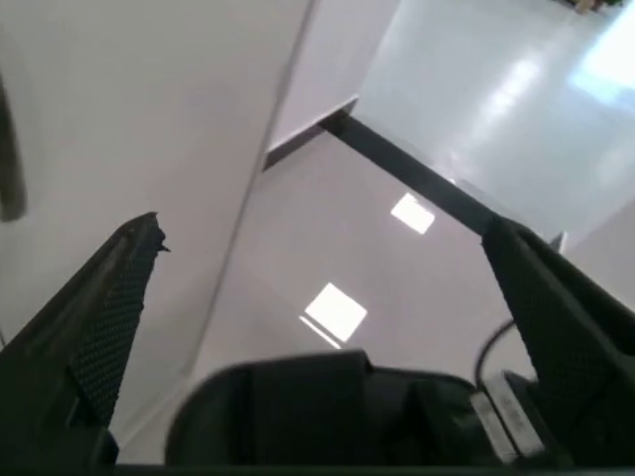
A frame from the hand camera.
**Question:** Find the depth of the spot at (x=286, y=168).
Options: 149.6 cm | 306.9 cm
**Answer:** 149.6 cm

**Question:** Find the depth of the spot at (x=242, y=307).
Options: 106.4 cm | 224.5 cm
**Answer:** 106.4 cm

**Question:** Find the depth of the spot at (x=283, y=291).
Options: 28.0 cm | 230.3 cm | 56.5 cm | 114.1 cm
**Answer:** 114.1 cm

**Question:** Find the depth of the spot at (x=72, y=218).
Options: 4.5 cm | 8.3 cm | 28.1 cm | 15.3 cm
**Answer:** 28.1 cm

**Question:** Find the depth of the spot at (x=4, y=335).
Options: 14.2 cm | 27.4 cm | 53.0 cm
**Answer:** 27.4 cm

